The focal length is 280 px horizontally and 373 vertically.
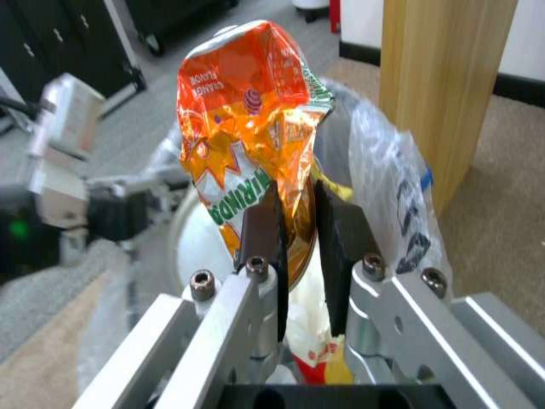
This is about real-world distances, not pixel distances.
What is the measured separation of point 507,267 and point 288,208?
21.95 inches

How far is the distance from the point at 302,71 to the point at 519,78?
34.95 inches

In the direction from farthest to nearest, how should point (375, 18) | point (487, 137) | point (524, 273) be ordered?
point (375, 18) > point (487, 137) > point (524, 273)

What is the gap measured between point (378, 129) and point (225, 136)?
0.148m

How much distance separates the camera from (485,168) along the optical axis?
2.012ft

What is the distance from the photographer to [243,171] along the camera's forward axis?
128 millimetres

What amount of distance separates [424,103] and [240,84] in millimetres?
233

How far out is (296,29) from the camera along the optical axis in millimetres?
1356

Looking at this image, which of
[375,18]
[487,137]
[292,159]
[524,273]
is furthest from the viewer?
[375,18]

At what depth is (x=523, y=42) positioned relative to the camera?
687 millimetres

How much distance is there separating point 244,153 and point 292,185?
25mm

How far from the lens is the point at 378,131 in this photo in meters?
0.224

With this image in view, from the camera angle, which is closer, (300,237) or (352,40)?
(300,237)

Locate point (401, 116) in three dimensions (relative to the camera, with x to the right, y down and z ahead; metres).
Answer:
(0.136, -0.071, 0.294)

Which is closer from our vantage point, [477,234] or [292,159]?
[292,159]

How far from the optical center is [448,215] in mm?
565

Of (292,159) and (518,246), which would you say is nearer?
(292,159)

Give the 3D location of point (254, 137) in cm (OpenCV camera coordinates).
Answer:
(-0.9, -2.2, 12.2)

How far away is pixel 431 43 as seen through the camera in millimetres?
246

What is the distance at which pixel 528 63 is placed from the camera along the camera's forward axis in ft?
2.285

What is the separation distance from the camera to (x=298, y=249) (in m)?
0.123

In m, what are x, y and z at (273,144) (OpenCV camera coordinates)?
(0.000, -0.020, 0.122)
